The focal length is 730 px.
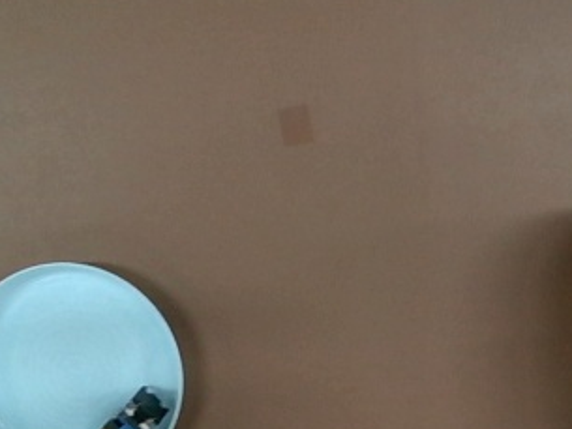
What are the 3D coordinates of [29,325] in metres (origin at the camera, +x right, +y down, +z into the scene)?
(-0.208, 0.090, 0.598)

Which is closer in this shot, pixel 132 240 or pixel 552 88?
pixel 552 88

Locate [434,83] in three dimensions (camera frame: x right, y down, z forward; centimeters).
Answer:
(11.3, -9.9, 55.1)

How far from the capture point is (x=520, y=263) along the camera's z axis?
0.55m

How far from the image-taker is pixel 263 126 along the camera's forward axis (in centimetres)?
56.9

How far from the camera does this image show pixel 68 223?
0.59 meters

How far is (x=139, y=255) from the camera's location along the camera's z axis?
0.59 meters

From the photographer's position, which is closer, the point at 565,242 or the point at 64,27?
the point at 565,242

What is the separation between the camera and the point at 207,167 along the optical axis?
22.69 inches

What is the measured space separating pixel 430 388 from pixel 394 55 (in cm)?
26.0

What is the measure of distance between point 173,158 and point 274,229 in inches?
3.82

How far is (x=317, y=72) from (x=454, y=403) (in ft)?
0.92

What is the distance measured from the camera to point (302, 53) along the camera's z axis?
1.848 feet

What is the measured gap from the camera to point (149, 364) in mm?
585

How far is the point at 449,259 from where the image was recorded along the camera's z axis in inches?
21.86

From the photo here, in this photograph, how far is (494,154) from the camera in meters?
0.55

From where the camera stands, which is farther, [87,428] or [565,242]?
[87,428]

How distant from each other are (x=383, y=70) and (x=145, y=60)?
0.606 feet

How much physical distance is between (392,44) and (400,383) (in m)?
0.26

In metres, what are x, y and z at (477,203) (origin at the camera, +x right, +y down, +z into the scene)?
(0.147, -0.008, 0.551)

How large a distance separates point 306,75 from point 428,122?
0.328 ft
